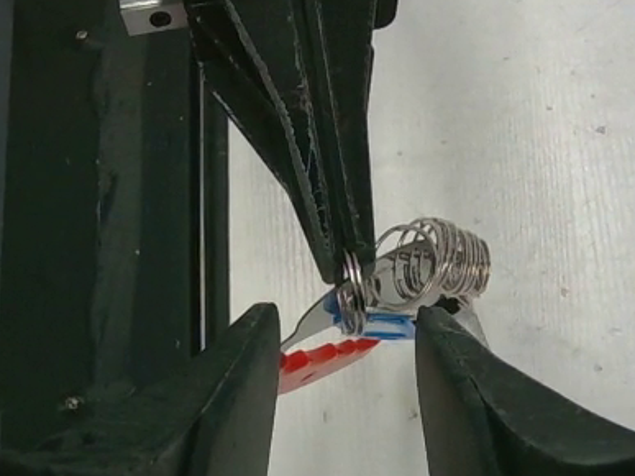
How long would a straight line from the surface at column 429, row 89 to the surface at column 496, row 128 be (inches)? Return JSON. Answer: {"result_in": 1.8}
quick q: the surface at column 307, row 299 under 6.6 in from the cam? Return JSON. Answer: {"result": false}
Report the depth value at the surface at column 520, row 58. Use inches. Return JSON. Answer: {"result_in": 14.6}
Estimate how far the surface at column 520, row 58 lies from the surface at column 614, row 196 in the physical scene. Use inches. Return JSON. Answer: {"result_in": 3.8}
